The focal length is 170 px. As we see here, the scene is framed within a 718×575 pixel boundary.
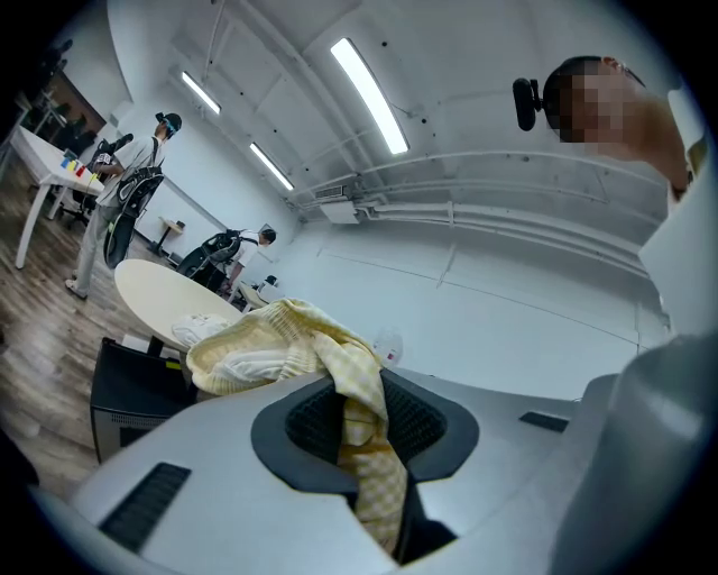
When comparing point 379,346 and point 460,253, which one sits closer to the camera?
point 379,346

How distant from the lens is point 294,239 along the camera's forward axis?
5707mm

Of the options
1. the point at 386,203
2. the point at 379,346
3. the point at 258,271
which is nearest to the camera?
the point at 379,346

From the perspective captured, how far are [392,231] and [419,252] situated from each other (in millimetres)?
862

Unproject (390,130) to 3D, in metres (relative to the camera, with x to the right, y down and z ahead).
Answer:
(0.343, -1.666, 1.467)

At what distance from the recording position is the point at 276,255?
560.9 centimetres

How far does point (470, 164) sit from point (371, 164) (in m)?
1.738

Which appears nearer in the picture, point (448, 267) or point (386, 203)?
point (448, 267)

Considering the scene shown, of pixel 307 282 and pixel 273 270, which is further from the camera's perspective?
pixel 273 270

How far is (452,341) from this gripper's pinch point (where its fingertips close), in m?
2.079

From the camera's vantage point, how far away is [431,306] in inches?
84.34

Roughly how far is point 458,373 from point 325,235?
4362 millimetres

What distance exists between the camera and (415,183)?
8.123 feet

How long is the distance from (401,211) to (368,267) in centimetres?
114.1

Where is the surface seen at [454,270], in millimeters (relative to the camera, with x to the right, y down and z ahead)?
(1360, -184, 2228)

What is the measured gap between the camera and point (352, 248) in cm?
366.1

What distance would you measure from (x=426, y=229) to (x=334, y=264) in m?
2.017

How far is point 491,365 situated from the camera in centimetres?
142.2

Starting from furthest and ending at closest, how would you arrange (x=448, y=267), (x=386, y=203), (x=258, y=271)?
(x=258, y=271) → (x=386, y=203) → (x=448, y=267)

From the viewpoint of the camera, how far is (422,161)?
2.464 m

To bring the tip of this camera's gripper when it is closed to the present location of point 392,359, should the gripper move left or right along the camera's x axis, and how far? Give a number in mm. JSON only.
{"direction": "right", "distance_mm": 351}

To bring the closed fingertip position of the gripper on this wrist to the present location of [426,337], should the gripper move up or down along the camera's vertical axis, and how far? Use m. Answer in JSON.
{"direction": "down", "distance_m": 0.621}

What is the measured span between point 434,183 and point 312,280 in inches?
121.52

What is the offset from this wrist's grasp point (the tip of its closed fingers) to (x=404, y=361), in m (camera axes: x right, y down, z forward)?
(0.540, 0.903, 1.816)

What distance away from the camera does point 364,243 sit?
3567 mm

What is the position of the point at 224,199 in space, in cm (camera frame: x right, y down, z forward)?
(-389.2, -242.2, 383.8)

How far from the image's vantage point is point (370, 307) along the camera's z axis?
262.2cm
